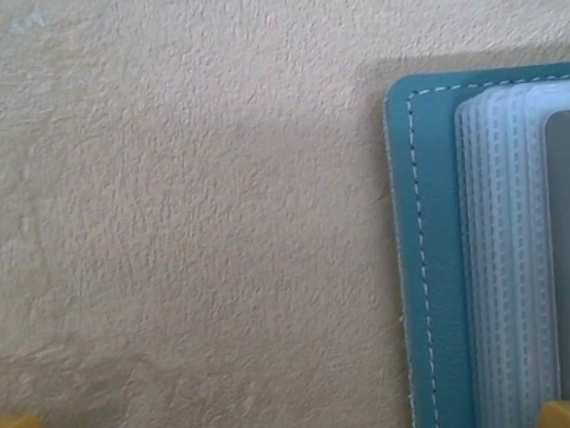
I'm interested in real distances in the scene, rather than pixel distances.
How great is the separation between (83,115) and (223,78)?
2.5 cm

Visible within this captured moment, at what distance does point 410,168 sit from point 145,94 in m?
0.048

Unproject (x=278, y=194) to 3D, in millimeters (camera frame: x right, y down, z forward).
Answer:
(-1, -3, 99)

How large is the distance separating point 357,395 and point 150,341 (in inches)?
1.58

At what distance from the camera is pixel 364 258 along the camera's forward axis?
10.1 centimetres

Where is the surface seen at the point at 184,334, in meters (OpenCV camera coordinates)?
(-0.018, 0.022, 0.096)

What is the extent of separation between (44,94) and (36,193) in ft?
0.056

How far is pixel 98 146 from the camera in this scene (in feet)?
0.309

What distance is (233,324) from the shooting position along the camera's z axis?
9.8 centimetres

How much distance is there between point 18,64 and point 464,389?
0.097 meters

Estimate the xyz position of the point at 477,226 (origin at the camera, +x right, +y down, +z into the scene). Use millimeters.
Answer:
(33, 2, 93)

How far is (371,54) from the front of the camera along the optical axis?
0.101 m

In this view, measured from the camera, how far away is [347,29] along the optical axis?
3.95 inches

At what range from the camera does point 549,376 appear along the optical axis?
0.093 m

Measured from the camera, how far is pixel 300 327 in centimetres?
9.9

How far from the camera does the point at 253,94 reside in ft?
0.321

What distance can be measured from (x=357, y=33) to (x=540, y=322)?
61 millimetres

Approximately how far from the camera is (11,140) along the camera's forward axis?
9.2 centimetres
